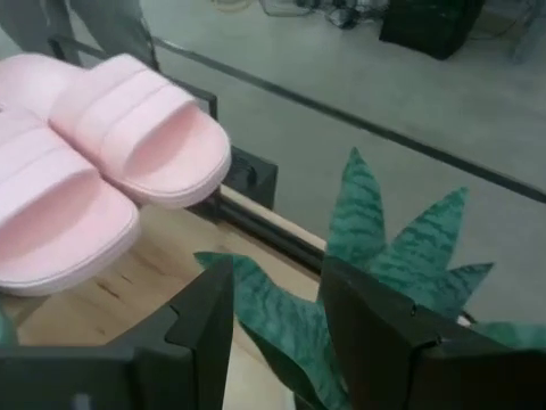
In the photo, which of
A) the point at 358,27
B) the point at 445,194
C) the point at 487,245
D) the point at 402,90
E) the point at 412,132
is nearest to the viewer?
the point at 487,245

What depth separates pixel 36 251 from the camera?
0.211m

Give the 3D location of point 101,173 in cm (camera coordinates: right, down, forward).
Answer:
(-12.0, -2.2, 25.0)

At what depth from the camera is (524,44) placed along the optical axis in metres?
2.407

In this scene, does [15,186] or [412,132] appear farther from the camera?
[412,132]

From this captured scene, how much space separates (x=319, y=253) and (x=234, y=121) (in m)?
1.557

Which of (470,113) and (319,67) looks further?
(319,67)

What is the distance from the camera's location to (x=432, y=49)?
2.375 m

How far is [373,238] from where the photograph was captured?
23.6 centimetres

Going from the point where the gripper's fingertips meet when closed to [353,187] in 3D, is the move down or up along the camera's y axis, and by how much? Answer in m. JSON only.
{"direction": "up", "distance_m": 0.030}

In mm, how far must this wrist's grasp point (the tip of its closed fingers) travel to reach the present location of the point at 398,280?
107

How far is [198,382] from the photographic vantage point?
2.33 inches

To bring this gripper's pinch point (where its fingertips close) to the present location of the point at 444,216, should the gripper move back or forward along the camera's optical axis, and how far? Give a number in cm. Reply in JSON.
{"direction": "forward", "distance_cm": 7.0}

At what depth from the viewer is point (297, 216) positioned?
1.504 meters

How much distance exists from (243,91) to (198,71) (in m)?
0.341

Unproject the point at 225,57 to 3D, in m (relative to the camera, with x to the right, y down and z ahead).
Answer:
(-0.296, -0.915, 2.277)

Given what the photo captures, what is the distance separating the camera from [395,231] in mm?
1485

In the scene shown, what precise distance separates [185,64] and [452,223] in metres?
2.273

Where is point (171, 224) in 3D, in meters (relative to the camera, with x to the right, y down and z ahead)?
(-0.125, 0.024, 0.445)

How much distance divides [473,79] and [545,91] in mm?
382

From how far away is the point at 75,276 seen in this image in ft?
0.681

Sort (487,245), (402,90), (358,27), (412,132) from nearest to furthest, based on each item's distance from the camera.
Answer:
(487,245) → (412,132) → (402,90) → (358,27)

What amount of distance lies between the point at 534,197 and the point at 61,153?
190.7cm

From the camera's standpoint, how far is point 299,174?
166.0cm

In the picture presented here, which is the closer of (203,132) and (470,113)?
(203,132)

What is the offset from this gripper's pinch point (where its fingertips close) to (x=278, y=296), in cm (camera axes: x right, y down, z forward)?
(0.1, 2.7, 7.6)

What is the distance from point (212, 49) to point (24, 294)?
2377mm
